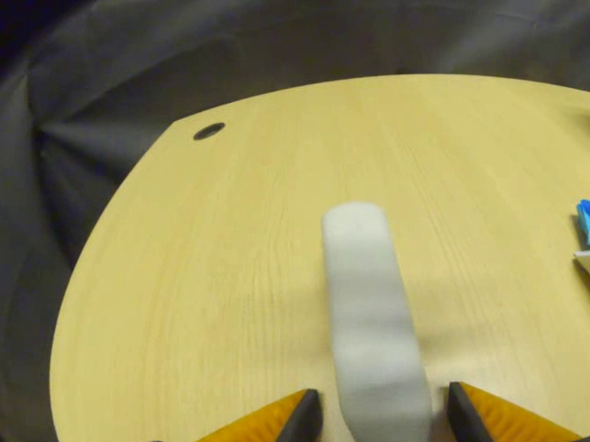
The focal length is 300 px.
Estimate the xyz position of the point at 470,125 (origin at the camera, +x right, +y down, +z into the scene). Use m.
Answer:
(0.212, -0.151, 0.311)

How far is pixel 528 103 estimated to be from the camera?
1.123ft

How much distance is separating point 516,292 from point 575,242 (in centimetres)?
8.8

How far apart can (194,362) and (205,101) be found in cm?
59.5

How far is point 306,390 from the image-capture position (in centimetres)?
13.2

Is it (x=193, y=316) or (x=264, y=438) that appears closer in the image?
(x=264, y=438)

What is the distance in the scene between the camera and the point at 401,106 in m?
0.38

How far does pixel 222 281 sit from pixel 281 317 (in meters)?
0.07

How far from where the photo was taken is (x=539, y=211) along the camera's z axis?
7.47 inches

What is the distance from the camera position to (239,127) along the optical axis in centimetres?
45.3

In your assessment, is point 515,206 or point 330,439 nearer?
point 330,439

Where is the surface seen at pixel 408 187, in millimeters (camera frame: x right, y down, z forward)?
(101, -37, 250)

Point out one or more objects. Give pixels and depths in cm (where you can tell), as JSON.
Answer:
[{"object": "desk", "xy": [232, 230], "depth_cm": 27.1}, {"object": "broom", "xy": [364, 313]}]

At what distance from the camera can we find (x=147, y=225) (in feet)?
1.07

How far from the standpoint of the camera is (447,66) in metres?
0.49

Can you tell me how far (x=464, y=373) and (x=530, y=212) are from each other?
170 mm

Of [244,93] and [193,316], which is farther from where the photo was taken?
[244,93]

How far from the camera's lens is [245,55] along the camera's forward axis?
0.50 metres
